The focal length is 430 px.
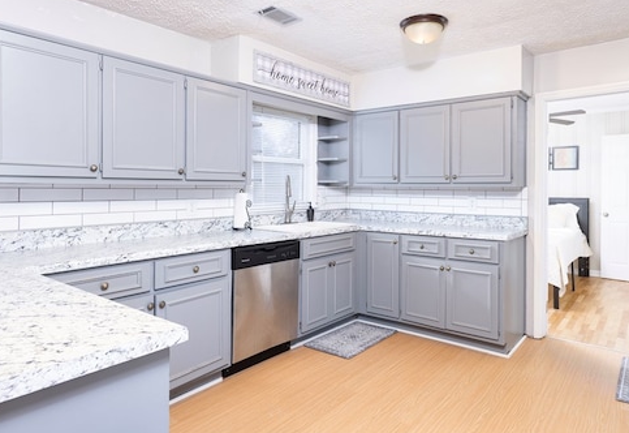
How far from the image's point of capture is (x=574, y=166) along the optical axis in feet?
19.9

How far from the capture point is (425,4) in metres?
2.57

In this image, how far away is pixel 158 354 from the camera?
1.14 m

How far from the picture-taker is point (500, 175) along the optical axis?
3.41 meters

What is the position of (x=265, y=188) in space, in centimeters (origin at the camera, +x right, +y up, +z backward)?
(-45, 26, -399)

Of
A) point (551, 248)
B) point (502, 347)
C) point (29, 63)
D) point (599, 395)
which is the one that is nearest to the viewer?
point (29, 63)

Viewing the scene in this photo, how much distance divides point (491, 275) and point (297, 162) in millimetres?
2069

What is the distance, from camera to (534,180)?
3.53m

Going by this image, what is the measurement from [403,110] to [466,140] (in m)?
0.69

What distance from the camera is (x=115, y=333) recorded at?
3.48 ft

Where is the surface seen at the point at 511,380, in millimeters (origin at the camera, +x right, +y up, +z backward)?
(1309, -1080, -2888)

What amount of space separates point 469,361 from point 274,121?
259 centimetres

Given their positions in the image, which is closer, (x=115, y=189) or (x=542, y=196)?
(x=115, y=189)

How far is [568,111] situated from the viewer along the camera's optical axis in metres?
5.08

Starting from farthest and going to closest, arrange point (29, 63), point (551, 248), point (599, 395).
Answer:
1. point (551, 248)
2. point (599, 395)
3. point (29, 63)

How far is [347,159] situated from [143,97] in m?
2.17

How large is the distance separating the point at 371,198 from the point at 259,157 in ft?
4.33

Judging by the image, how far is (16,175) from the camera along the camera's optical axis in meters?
2.22

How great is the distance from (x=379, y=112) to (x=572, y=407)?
2.77 meters

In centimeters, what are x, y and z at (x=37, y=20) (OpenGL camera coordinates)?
(-158, 113, -250)

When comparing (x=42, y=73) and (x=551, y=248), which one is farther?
(x=551, y=248)

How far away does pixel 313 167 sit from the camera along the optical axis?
4.42 meters

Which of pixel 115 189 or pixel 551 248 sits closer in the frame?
pixel 115 189
